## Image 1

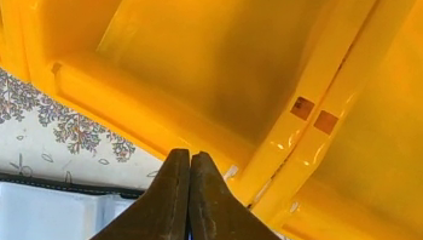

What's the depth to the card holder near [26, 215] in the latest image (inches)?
11.5 inches
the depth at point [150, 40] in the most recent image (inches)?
10.8 inches
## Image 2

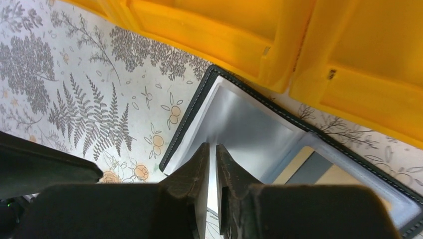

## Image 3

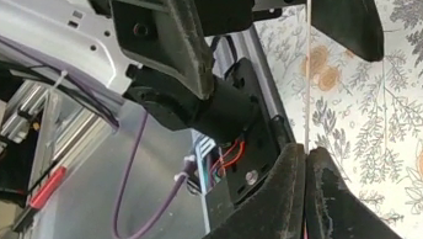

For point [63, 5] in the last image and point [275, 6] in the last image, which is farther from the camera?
point [63, 5] in the last image
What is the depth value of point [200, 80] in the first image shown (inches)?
10.7 inches
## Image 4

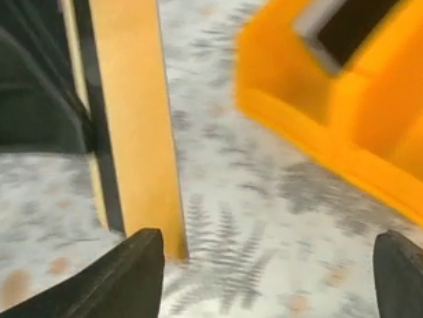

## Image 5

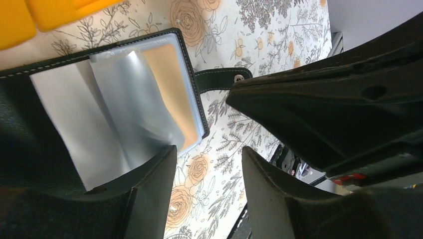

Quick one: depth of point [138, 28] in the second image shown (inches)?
5.7 inches
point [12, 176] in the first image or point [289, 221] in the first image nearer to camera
point [289, 221] in the first image
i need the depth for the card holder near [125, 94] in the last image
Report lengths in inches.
5.0 inches
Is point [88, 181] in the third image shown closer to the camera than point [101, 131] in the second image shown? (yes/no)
no
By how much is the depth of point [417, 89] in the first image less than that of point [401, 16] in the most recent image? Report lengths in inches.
7.7 inches
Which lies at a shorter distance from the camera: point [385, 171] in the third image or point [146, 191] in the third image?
point [385, 171] in the third image
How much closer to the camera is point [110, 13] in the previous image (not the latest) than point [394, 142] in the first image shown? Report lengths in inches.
3.5 inches
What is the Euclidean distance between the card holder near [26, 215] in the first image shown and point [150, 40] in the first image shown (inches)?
4.8 inches
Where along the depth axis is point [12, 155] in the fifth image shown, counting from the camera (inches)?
4.5 inches
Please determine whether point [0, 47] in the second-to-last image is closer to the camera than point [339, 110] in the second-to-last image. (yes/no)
yes
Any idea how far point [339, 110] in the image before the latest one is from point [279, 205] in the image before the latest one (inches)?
4.1 inches
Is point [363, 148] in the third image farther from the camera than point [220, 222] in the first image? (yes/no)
yes
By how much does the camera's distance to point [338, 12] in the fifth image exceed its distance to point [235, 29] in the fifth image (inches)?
10.6 inches
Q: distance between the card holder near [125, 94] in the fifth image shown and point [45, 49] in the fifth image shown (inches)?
2.0 inches
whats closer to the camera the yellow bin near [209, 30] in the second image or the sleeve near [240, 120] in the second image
the yellow bin
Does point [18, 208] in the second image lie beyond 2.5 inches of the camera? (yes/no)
no
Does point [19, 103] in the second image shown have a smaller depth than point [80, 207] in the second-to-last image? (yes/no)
yes
